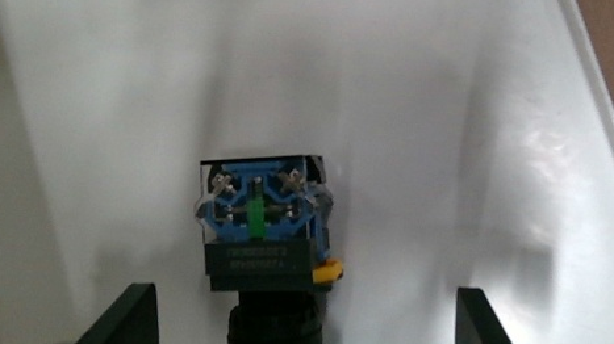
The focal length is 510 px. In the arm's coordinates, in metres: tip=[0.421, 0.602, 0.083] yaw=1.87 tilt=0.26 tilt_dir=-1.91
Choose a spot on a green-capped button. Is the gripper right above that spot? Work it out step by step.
Green-capped button: at (264, 302)
Spot straight below the gripper: (311, 299)
Offset right in the picture ≈ -0.010 m
Offset up in the picture ≈ 0.004 m
Picture right, in the arm's axes = (cos(yaw), sin(yaw)) = (cos(1.87), sin(1.87)) = (-0.295, 0.956)
Picture up, in the arm's axes = (-sin(yaw), cos(yaw)) = (-0.956, -0.295)
Move = offset right · picture right + offset up · picture up = -0.010 · (-0.295, 0.956) + 0.004 · (-0.956, -0.295) = (-0.001, -0.011) m
Goal = tip + move = (0.421, 0.602) + (-0.001, -0.011) = (0.420, 0.591) m
Distance to move = √((-0.001)² + (-0.011)²) = 0.011 m
Lined up (within 0.02 m)? 0.011 < 0.02, so yes
